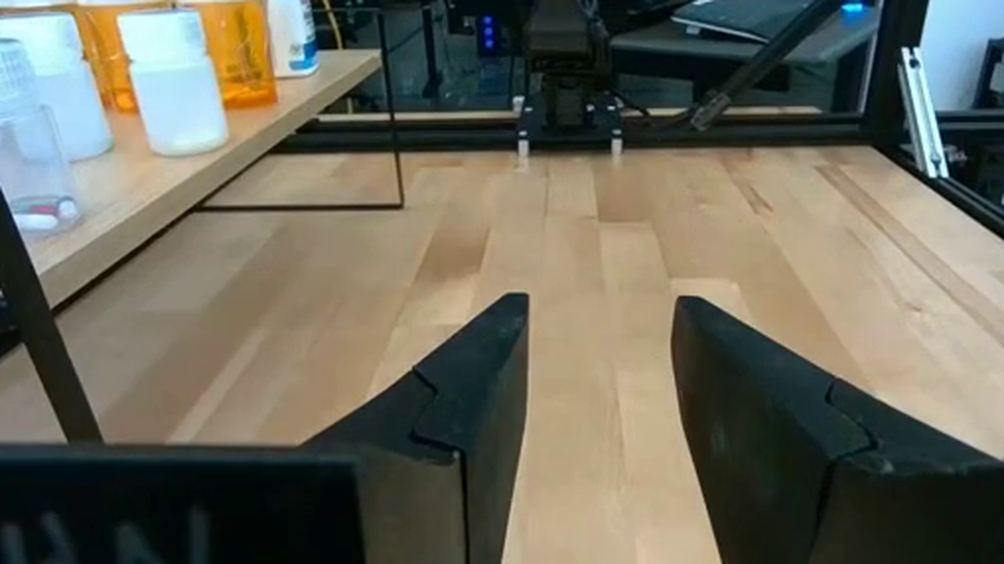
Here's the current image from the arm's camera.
> The white cap at 160,32 less wide than 0.9 centimeters? (yes/no)
No.
